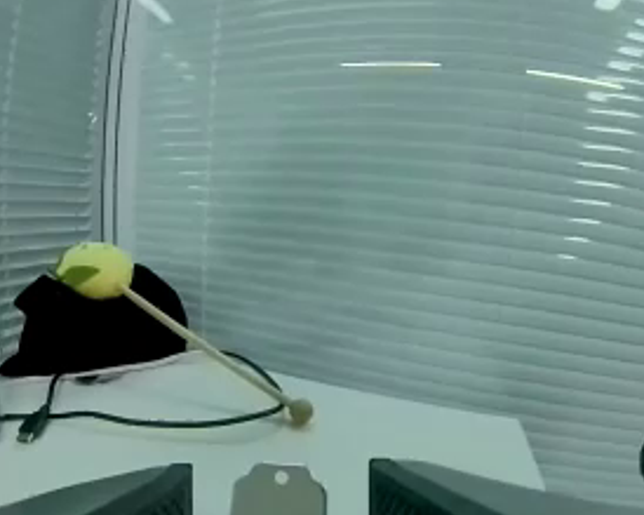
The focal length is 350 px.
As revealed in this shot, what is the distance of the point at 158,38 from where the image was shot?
0.51 meters

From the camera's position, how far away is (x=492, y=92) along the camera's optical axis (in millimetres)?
394

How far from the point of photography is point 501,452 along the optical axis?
287 mm

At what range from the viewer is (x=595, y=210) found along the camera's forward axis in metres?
0.37

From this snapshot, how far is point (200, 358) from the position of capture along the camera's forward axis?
16.88 inches

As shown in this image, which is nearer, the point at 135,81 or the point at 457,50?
the point at 457,50

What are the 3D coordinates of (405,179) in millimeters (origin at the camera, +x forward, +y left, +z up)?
(428, -101, 94)

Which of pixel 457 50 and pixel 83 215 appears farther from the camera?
pixel 83 215

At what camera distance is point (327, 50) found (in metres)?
0.44

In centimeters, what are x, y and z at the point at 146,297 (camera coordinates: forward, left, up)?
(42.8, 22.9, -5.0)

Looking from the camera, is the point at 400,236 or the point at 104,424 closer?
the point at 104,424

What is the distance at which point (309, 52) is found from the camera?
1.467ft

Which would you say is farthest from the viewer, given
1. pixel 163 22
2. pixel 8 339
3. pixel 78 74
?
pixel 163 22

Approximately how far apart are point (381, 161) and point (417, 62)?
5.18 inches

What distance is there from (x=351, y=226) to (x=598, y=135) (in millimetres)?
320

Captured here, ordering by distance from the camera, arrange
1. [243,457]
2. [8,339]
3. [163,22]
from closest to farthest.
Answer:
1. [243,457]
2. [8,339]
3. [163,22]

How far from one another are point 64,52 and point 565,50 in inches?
26.31

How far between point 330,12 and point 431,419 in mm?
513

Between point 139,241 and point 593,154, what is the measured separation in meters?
0.65

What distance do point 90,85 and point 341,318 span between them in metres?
0.53

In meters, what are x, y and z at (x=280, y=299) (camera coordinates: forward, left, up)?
(0.484, 0.057, -0.058)

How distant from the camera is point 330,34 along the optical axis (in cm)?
43.8

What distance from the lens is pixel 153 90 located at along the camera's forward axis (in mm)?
517
